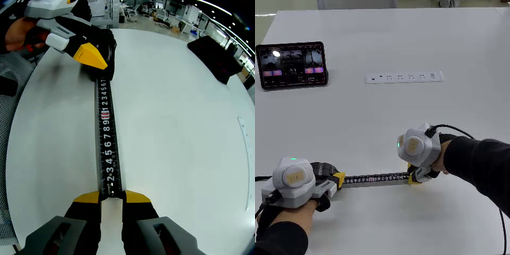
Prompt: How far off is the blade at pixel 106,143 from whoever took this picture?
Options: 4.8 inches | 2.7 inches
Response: 4.8 inches

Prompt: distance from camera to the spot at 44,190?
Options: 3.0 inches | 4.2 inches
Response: 4.2 inches

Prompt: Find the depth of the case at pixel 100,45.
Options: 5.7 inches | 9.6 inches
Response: 5.7 inches

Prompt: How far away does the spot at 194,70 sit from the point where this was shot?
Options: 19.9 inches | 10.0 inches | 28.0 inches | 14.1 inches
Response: 10.0 inches

